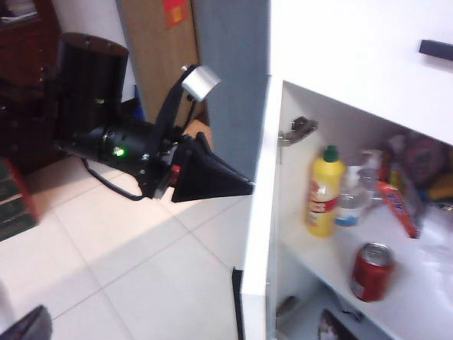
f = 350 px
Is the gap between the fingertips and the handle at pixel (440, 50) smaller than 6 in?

No

